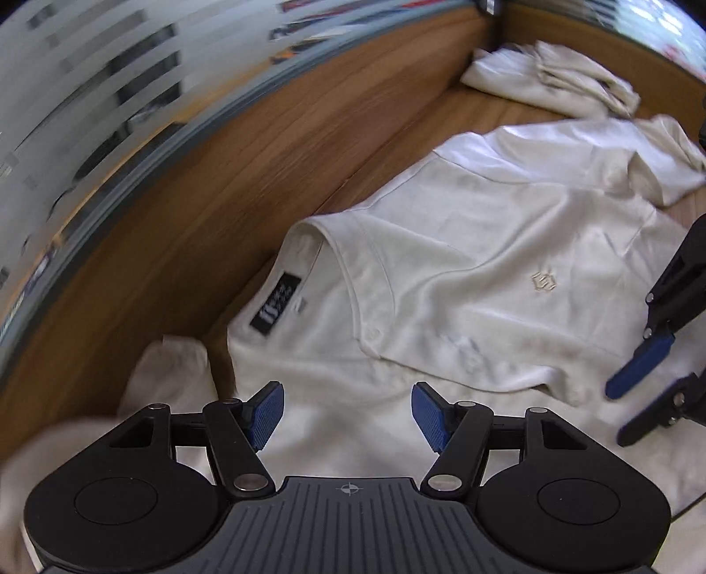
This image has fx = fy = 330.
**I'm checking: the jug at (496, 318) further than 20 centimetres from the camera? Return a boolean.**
I'd need a view that shows the jug, and this one doesn't.

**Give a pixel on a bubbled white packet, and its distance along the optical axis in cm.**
I don't see the bubbled white packet anywhere in the frame.

